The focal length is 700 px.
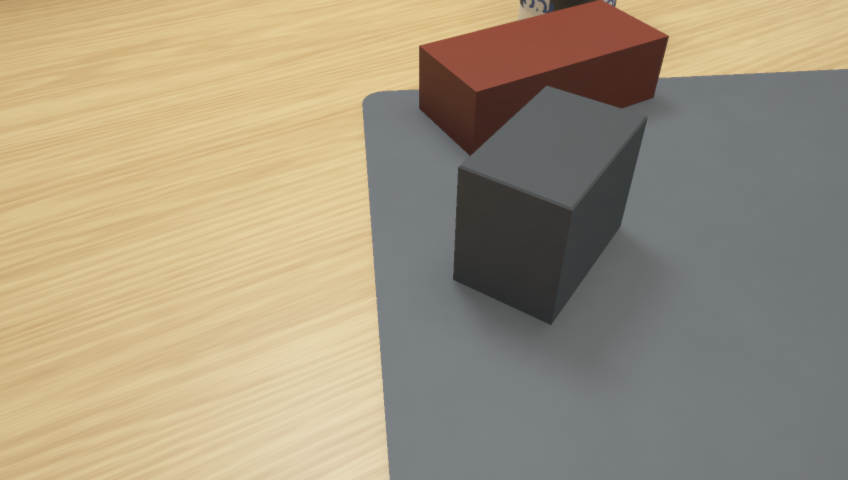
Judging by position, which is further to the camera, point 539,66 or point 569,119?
point 539,66

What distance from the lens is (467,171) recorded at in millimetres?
267

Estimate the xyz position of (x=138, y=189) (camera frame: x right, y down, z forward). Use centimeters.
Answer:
(-14.9, -2.6, 36.3)

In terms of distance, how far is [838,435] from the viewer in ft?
0.825

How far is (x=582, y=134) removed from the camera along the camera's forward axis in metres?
0.285

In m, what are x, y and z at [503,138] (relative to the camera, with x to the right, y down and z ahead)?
(0.032, -0.041, 0.283)

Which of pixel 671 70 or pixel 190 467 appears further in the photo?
pixel 671 70

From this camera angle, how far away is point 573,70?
381mm

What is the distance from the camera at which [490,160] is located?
27.1cm

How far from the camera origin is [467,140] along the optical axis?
1.246ft

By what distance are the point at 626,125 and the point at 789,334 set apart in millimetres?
109

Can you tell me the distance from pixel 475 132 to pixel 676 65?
0.182 meters

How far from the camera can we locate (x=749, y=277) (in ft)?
1.025

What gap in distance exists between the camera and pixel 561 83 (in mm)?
382

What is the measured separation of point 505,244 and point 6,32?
1.405 feet

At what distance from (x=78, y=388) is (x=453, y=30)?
354 mm
